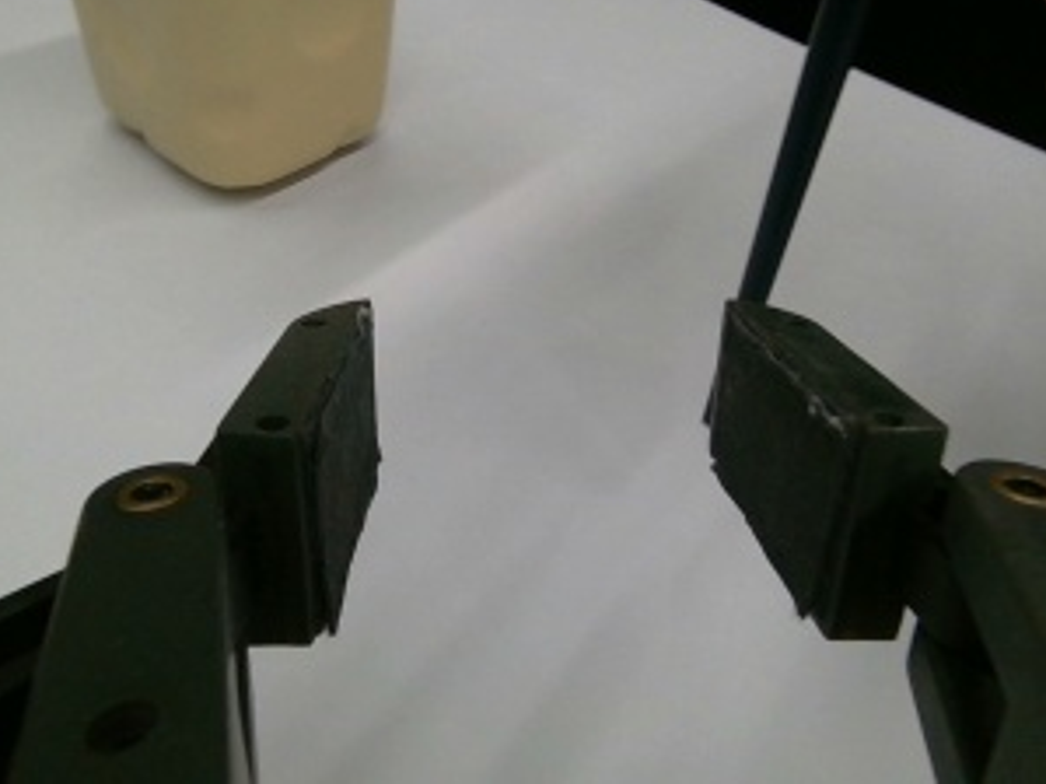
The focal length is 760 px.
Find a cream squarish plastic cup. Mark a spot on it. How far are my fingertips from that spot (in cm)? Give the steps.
Where the fingertips would meet: pixel (534, 331), depth ≈ 10.8 cm
Cream squarish plastic cup: pixel (236, 29), depth ≈ 21.3 cm
Forward = object depth − fingertip depth = 21.3 − 10.8 = 10.5 cm
Right of the fingertips ≈ -7.9 cm
Down from the fingertips ≈ -9.0 cm
Total distance = √(forward² + right² + down²) = √(10.5² + (-7.9)² + (-9.0)²) = 15.9 cm
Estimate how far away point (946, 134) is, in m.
0.399
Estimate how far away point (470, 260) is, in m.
0.264
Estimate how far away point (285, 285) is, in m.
0.240
